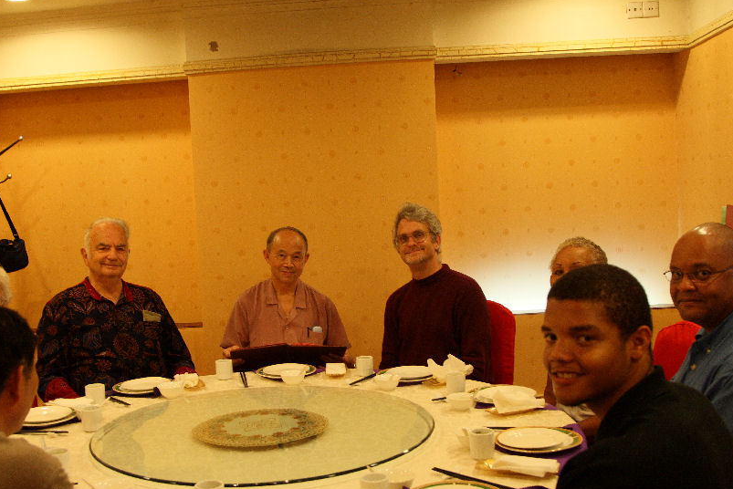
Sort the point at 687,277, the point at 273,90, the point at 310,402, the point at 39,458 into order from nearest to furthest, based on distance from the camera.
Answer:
1. the point at 39,458
2. the point at 687,277
3. the point at 310,402
4. the point at 273,90

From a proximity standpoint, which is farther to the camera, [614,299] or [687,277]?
[687,277]

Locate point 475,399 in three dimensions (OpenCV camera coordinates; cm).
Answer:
(38, 54, 244)

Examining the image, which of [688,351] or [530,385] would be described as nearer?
[688,351]

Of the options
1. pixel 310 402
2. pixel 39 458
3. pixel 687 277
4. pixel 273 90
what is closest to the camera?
pixel 39 458

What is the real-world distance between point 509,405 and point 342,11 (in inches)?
128

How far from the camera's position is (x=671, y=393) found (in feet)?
4.26

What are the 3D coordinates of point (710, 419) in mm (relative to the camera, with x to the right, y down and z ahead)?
(607, 309, 1258)

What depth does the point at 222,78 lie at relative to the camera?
4738mm

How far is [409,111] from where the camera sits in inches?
186

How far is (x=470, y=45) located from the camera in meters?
4.80

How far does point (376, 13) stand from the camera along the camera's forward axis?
184 inches

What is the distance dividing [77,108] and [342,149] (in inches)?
82.6

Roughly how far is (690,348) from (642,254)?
3.09 m

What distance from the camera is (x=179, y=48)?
486 cm

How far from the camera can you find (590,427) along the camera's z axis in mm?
2261

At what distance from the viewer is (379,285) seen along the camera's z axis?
4.74 meters

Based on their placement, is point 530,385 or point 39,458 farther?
point 530,385

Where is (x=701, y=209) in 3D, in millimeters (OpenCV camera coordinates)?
(2217, -232, 4740)

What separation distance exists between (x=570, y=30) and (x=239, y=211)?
100 inches

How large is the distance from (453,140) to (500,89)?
0.49 m

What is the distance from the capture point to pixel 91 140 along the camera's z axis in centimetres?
521

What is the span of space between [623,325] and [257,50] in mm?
3846
